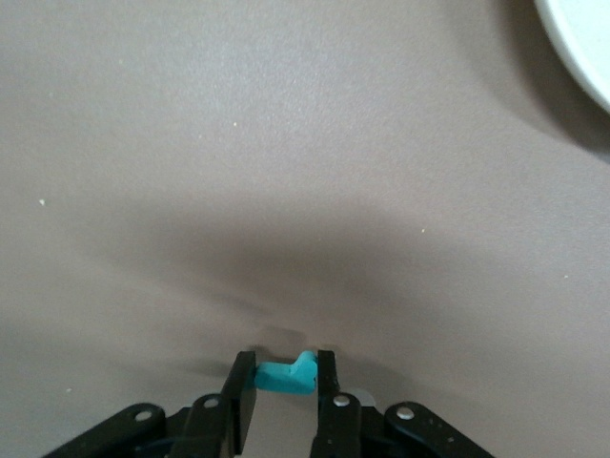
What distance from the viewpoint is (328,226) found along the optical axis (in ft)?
0.514

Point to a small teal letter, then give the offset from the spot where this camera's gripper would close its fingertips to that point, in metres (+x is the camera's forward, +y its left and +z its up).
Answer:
(283, 379), offset (-0.016, -0.001, 0.003)

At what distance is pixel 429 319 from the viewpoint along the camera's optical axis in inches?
6.54

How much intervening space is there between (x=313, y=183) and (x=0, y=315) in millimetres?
147

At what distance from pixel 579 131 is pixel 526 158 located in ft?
0.078

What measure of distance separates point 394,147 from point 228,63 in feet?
0.242

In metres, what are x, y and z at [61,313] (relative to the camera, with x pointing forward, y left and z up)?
(0.160, 0.108, -0.035)

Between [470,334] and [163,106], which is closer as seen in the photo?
[163,106]

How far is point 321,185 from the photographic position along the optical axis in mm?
153

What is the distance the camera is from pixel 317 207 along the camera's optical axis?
0.509 ft

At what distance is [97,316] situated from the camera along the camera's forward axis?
161 mm

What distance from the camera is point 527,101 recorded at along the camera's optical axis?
0.491 ft

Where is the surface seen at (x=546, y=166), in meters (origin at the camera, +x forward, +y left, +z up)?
(0.155, -0.101, 0.028)

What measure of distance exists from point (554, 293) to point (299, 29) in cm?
15.8

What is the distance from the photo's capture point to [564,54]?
12.7 centimetres

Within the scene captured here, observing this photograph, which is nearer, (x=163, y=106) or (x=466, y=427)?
(x=163, y=106)

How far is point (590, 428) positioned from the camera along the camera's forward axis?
0.180 m
